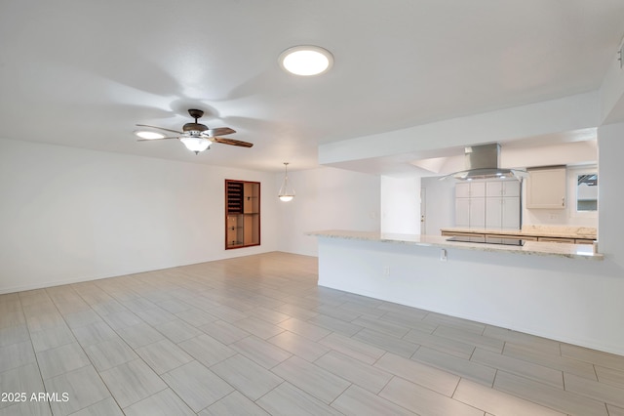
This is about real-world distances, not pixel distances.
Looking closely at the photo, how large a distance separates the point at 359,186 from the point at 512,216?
3144mm

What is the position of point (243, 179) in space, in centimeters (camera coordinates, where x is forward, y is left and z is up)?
(717, 188, 79)

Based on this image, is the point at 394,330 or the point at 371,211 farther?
the point at 371,211

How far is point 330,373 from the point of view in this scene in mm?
2051

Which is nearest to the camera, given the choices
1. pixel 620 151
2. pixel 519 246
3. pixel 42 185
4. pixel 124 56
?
pixel 124 56

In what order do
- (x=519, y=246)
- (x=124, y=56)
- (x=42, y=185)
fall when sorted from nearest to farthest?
(x=124, y=56) < (x=519, y=246) < (x=42, y=185)

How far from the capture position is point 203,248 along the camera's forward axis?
6.36m

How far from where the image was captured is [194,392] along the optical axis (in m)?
1.86

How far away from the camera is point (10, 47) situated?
1.67 m

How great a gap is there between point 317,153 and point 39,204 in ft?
15.4

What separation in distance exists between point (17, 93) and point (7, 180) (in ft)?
8.67

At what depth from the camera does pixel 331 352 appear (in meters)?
2.36

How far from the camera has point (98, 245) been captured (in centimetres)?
482

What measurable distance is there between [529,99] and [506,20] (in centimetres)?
138

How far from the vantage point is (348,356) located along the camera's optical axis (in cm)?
228

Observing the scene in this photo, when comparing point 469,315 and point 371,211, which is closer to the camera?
point 469,315

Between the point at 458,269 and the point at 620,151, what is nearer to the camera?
the point at 620,151

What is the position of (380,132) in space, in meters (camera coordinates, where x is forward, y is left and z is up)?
(3.52, -0.92, 1.02)

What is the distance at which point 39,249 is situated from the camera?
4.26 meters

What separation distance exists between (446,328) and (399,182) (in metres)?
4.11

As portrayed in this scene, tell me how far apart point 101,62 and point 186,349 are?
2425 millimetres

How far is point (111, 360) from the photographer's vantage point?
225 centimetres

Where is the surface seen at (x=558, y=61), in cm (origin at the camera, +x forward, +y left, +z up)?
(183, -172, 102)
